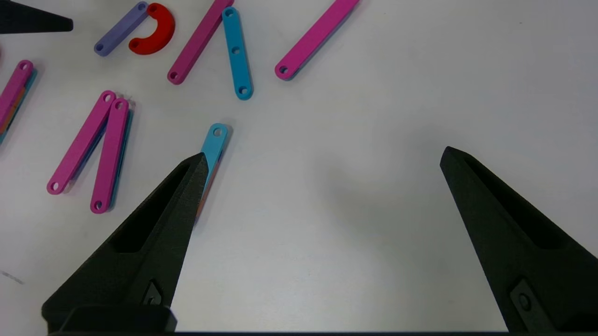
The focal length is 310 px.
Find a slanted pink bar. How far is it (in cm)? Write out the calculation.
Position in the image: (119, 110)
Endpoints: (98, 213), (122, 98)
Size in the image = √((122 − 98)² + (213 − 98)²) = 117 px
Real size ≈ 12.9 cm
Distance from the camera = focal length × real size ÷ size in the image = 310 × 12.9 ÷ 117 = 34.2 cm
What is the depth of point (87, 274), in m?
0.072
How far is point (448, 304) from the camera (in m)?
0.257
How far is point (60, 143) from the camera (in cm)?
35.3
